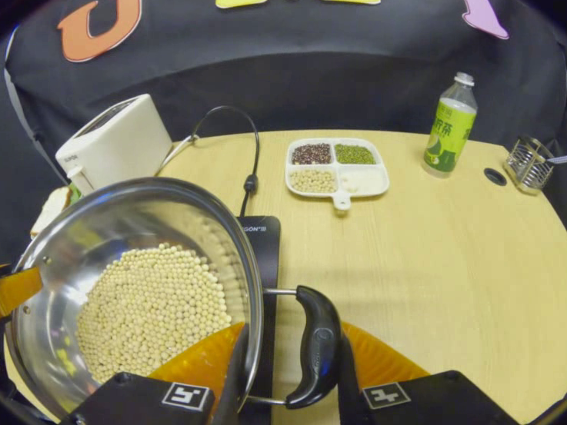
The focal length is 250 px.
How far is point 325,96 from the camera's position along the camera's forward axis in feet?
1.698

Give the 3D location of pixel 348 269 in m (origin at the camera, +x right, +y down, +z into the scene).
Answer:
(0.077, 0.076, 0.277)

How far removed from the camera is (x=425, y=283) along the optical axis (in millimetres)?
249

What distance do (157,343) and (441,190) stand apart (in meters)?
0.448

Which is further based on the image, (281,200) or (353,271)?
(281,200)

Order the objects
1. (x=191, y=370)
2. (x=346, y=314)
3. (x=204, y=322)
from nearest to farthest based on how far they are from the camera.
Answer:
(x=191, y=370) → (x=204, y=322) → (x=346, y=314)

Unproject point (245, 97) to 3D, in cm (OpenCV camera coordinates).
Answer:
(-8.9, -30.7, 51.6)

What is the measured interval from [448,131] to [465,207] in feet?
0.460

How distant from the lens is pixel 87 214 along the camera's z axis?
0.634 ft

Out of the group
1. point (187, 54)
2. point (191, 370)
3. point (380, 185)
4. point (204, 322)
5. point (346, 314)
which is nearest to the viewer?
point (191, 370)

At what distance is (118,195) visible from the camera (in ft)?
0.646

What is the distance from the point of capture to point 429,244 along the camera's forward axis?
11.28 inches

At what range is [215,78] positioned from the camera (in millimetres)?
470

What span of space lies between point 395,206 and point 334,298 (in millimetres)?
182

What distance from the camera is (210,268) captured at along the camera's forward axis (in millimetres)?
192

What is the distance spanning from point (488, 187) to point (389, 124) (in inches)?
12.51

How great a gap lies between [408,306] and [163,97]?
2.182 feet

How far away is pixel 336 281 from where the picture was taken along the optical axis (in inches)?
10.54

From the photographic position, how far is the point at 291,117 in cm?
56.1

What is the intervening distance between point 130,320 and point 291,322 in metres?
0.158

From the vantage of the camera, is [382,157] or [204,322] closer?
[204,322]

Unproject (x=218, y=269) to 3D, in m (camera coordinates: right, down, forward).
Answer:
(-0.053, 0.051, 0.188)

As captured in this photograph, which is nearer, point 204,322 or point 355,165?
point 204,322
